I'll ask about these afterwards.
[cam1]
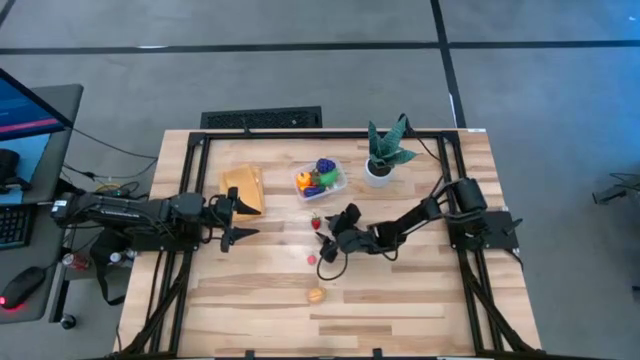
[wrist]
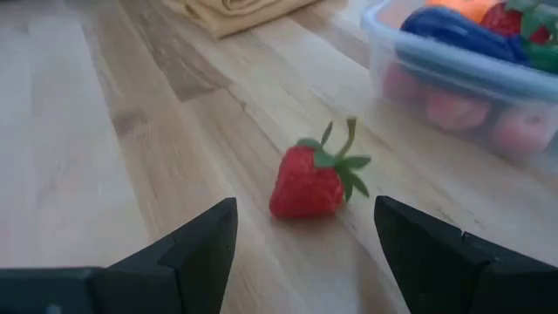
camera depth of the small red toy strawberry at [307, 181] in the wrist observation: 12 centimeters.
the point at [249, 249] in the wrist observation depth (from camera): 12 centimeters.
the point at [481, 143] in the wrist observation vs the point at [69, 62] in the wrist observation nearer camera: The point at [481, 143] in the wrist observation.
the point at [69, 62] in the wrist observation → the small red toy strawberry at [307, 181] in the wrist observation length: 23 centimeters.
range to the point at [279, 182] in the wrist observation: 13 centimeters.
